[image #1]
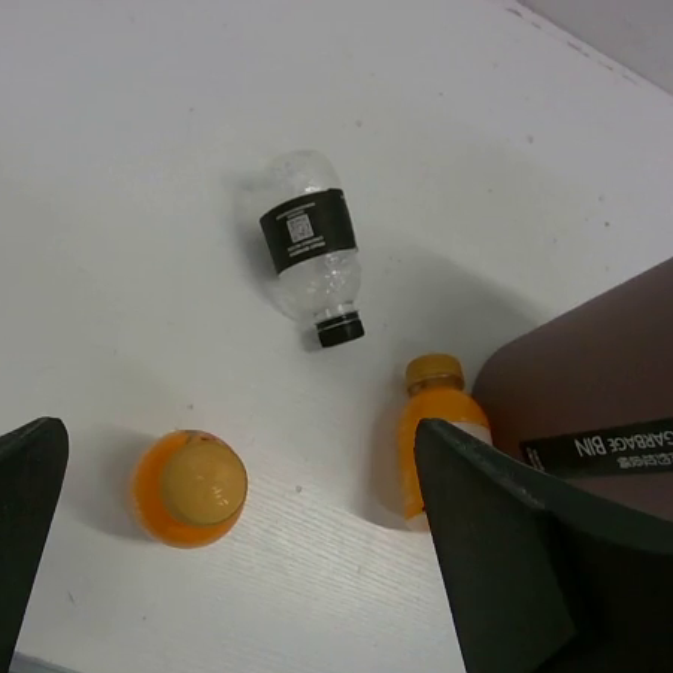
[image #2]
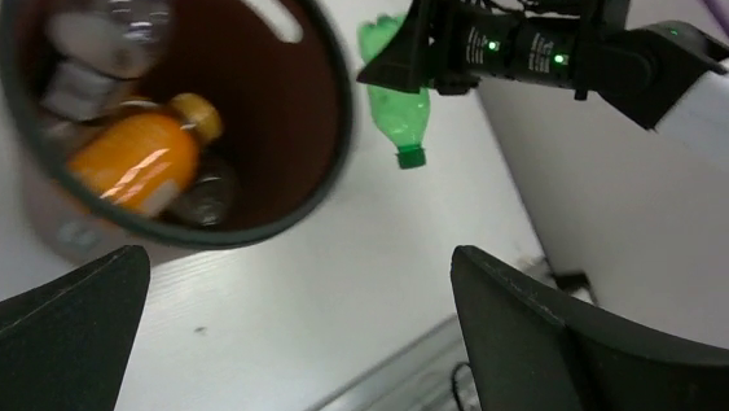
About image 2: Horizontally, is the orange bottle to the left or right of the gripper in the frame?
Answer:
left
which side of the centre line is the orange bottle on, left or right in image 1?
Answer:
left
